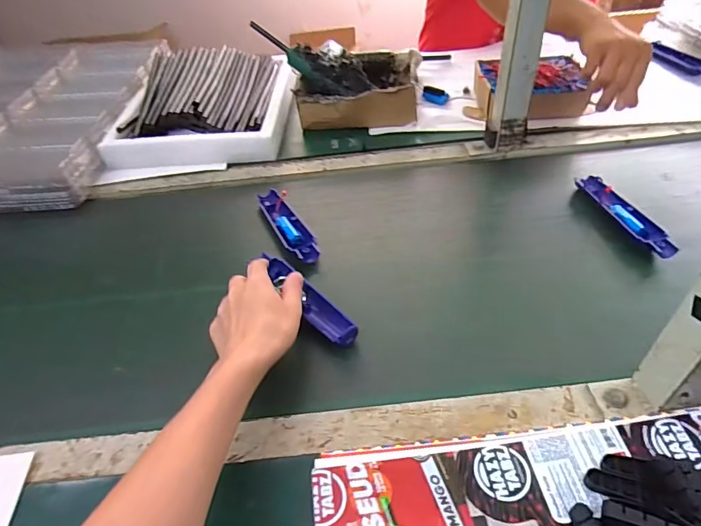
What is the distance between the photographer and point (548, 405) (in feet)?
1.34

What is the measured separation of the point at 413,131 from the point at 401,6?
1.75 meters

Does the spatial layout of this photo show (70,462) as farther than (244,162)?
No

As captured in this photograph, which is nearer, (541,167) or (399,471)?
(399,471)

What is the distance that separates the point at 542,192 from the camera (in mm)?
742

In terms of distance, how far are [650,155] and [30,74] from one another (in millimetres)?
1286

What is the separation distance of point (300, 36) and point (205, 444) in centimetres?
229.7

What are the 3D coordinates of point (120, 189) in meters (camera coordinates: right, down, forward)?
(-0.358, -0.114, 0.705)

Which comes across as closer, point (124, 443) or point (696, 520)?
point (696, 520)

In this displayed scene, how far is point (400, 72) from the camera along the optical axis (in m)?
0.89

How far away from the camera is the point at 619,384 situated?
16.30 inches

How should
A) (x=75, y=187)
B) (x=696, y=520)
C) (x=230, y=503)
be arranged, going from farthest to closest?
(x=75, y=187), (x=230, y=503), (x=696, y=520)

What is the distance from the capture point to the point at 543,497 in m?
0.34

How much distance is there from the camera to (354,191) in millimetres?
701

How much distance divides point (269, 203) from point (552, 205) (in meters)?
0.46

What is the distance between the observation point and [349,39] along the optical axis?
2272mm

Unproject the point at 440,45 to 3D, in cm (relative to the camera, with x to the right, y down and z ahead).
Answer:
(23.0, -55.7, 116.2)

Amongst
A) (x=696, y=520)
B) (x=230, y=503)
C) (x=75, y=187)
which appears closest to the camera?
(x=696, y=520)

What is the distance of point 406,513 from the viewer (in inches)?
13.44

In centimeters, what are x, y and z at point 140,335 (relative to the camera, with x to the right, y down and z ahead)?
(-30.0, 10.3, 64.8)

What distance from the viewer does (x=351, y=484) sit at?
0.35 m

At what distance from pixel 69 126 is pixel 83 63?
0.29 meters

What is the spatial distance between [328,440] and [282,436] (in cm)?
4.3
